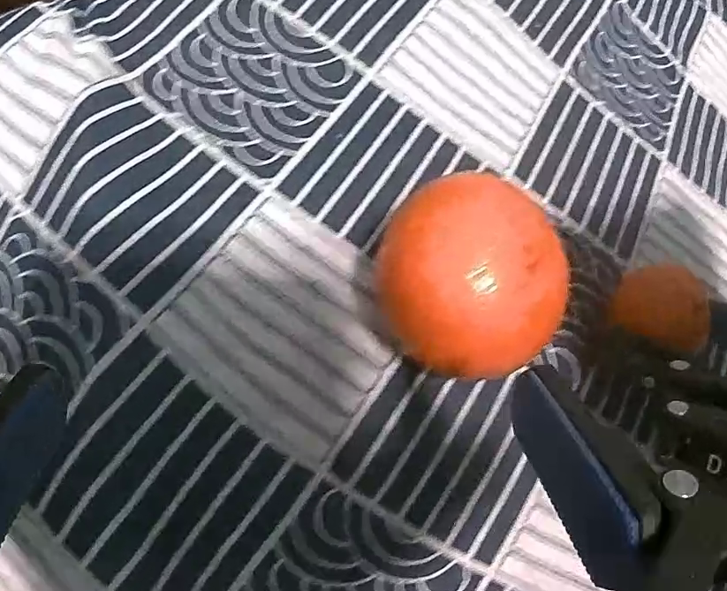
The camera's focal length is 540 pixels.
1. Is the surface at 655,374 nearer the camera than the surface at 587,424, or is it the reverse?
The surface at 587,424.
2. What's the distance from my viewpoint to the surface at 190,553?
14.2 cm.
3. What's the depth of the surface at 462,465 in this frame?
18.6 cm.
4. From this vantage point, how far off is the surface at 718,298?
23.8 cm.
